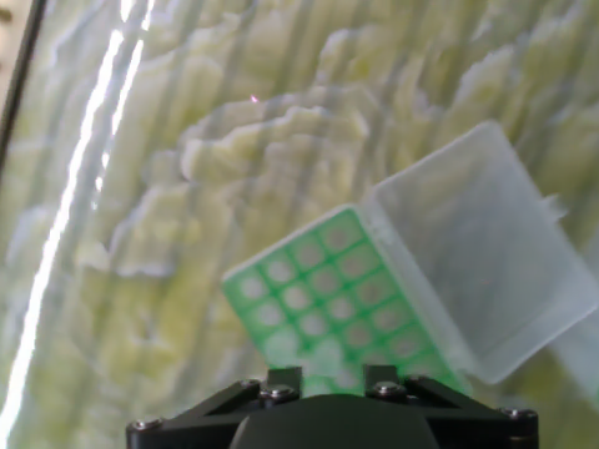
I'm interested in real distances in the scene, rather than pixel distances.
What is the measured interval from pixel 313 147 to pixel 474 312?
0.175 metres

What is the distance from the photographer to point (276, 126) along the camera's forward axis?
43.4 centimetres

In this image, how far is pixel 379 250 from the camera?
0.296 m

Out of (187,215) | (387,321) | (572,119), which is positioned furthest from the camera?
(187,215)

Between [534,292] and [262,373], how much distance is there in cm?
21.9

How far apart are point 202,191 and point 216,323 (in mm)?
105

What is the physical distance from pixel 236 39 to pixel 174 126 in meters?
0.082

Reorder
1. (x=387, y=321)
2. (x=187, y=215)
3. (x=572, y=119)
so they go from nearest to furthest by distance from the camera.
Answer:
(x=387, y=321) < (x=572, y=119) < (x=187, y=215)

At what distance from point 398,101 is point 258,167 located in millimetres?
118

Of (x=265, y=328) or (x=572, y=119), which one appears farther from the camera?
(x=572, y=119)

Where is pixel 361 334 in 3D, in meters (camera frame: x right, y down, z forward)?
(0.033, 0.059, 0.299)

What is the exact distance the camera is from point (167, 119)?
446 millimetres

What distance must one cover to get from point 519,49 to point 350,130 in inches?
5.40

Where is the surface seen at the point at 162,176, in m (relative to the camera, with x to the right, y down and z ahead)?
(-0.106, -0.038, 0.450)

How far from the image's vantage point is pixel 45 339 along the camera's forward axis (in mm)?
477

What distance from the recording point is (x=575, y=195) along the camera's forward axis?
40.4 cm

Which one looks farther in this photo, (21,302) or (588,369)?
(21,302)

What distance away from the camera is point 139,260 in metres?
0.459

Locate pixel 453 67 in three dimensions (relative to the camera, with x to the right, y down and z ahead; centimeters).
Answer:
(11.4, -11.6, 41.0)

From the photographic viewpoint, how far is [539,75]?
401 millimetres

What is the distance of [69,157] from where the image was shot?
461mm

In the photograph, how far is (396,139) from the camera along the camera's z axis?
0.421 m

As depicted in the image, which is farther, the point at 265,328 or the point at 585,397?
the point at 585,397
